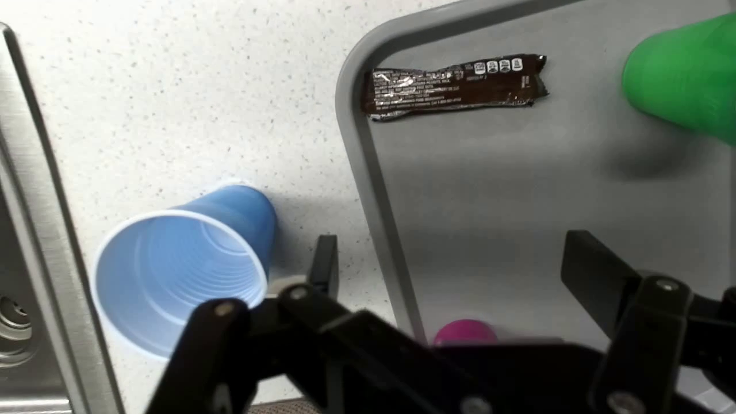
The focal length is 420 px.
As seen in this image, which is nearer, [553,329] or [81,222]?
[81,222]

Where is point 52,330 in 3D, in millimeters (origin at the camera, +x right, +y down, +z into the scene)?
(-264, 103, 350)

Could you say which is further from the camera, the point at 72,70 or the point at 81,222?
the point at 81,222

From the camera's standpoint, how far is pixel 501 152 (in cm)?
31.6

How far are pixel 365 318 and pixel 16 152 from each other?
1.081 feet

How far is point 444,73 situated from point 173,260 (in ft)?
0.702

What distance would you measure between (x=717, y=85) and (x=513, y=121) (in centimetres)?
11.7

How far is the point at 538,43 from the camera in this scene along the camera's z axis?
294mm

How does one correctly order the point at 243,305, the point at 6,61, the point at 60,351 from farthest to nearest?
the point at 60,351 > the point at 6,61 > the point at 243,305

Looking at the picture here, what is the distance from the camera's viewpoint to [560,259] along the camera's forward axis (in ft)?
1.130

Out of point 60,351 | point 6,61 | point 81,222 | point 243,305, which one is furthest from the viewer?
point 60,351

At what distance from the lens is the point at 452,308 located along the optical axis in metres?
0.354

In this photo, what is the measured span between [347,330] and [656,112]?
0.951 feet

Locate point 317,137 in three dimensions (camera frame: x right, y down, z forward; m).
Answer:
(-0.039, -0.051, 0.307)

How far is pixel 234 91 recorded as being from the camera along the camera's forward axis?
0.970 ft

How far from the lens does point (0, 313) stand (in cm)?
35.3

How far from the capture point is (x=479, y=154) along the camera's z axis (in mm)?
315

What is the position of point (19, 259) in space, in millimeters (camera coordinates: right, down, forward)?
(-279, 42, 336)

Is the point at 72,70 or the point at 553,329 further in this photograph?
the point at 553,329

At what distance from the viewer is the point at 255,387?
0.387 ft

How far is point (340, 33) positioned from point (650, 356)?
0.859 feet

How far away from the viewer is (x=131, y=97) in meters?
0.295

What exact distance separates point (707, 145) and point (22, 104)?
49.5cm
